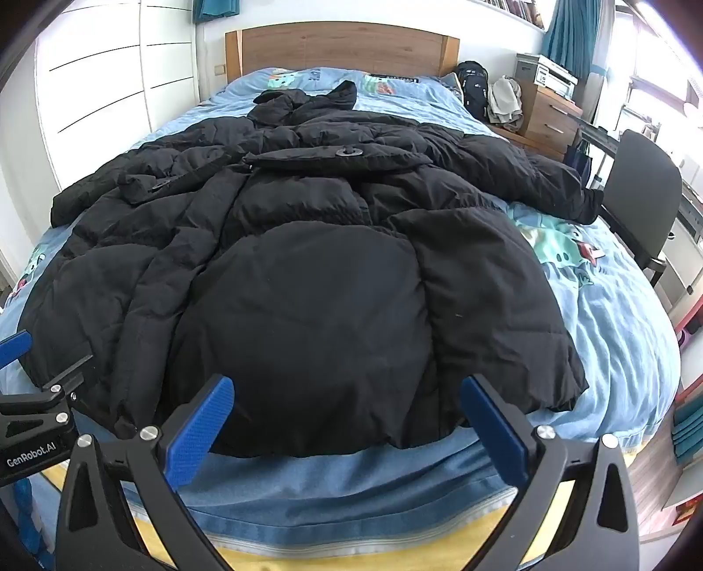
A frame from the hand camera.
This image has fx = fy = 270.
the surface at [356, 433] → the surface at [193, 149] length - 48.1 cm.
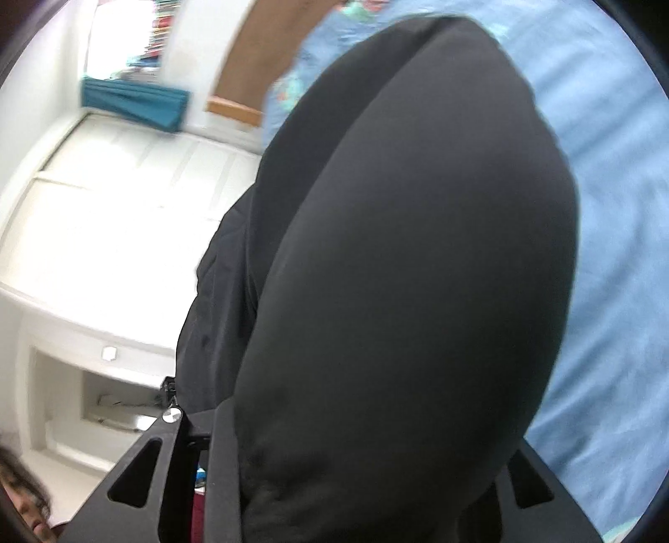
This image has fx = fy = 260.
the surface at [243, 328] → the surface at [167, 258] length - 118.9 cm.
